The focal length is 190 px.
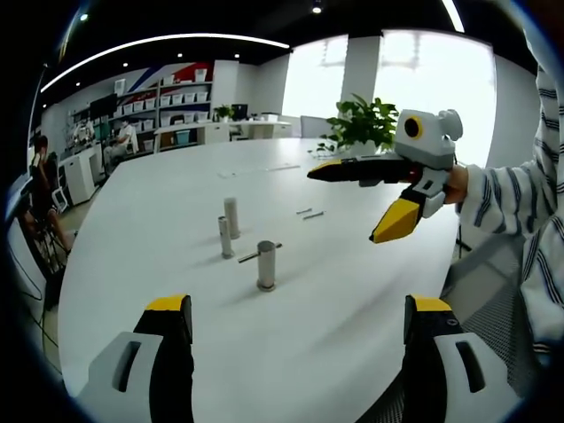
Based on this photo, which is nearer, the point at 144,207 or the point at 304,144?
the point at 144,207

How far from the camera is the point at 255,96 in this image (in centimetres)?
474.1

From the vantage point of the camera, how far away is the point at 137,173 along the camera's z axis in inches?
21.96

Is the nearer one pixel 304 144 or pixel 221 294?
pixel 221 294

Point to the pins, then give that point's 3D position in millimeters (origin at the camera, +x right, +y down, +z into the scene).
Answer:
(223, 238), at (-78, 35, 241)

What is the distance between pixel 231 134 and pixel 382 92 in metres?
3.372

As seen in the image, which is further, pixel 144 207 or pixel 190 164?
pixel 190 164

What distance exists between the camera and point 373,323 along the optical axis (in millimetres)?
174

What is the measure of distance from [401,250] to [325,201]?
0.211m

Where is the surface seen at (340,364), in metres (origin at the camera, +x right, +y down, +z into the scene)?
(0.055, 0.152, 0.134)

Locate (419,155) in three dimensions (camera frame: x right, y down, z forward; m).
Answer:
(0.154, -0.065, 0.165)

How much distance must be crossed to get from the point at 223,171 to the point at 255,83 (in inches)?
216.75

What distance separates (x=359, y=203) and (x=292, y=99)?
4063 millimetres

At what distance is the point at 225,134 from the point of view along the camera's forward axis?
2680 mm

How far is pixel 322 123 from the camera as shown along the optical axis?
168.5cm

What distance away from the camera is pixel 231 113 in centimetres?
291.7

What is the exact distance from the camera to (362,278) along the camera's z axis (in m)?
0.238

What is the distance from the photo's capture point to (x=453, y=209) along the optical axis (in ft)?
1.671
